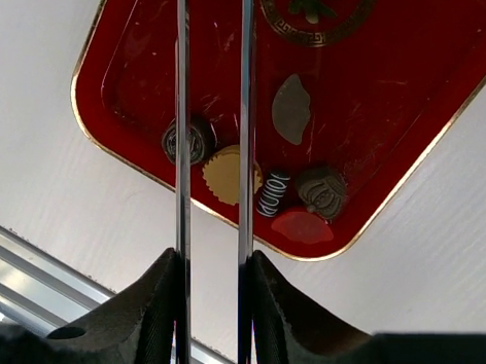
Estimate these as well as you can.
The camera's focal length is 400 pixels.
The physical width of the chocolate at (x=321, y=185) comes out to 2.2 centimeters.
The camera sees the red tray at (x=416, y=36) at a depth of 18.6 centimeters.
